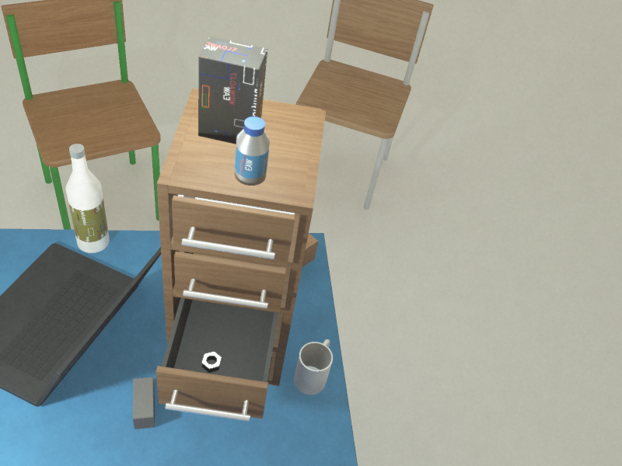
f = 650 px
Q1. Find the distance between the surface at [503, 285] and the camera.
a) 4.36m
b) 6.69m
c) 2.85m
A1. c

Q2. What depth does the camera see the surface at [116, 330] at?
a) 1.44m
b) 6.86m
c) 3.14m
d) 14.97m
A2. a

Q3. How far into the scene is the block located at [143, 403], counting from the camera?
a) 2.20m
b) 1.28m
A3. b

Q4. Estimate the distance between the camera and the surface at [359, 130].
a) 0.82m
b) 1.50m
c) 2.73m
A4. c

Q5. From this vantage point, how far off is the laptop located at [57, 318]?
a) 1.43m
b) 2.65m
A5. a

